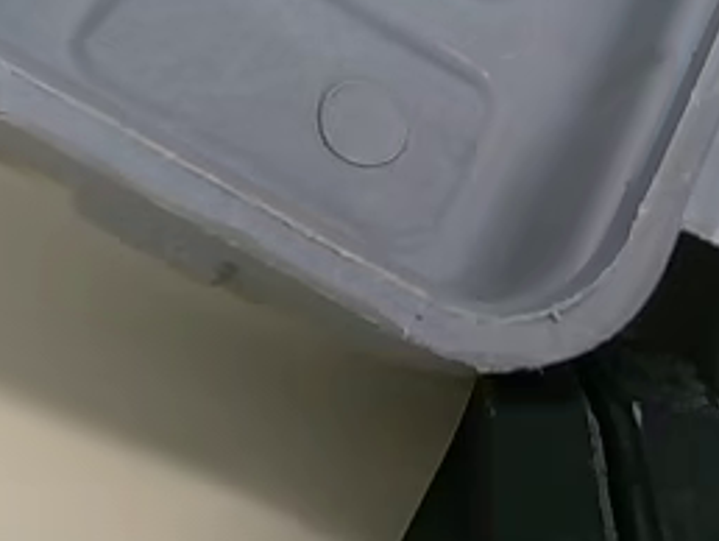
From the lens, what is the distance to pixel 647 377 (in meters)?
0.081

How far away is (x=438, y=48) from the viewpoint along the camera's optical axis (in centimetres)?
9.9

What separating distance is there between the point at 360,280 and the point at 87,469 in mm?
31

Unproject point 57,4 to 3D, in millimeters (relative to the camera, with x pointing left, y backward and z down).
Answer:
(25, -94, -22)

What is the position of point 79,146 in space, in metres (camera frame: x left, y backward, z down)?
(0.019, -0.076, -0.008)

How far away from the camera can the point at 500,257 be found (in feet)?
0.296

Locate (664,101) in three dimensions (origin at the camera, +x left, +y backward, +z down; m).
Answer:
(-0.025, -0.088, -0.014)

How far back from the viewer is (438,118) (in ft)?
0.318

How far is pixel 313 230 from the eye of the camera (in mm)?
77

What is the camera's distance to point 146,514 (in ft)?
0.298

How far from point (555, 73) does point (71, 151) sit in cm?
4.5

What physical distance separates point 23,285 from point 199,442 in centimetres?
2.0

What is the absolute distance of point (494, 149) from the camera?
97mm

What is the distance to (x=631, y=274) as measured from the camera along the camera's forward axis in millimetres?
80

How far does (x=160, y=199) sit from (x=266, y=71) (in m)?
0.023

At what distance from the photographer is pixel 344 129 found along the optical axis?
0.095 metres

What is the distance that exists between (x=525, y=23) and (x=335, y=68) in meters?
0.019
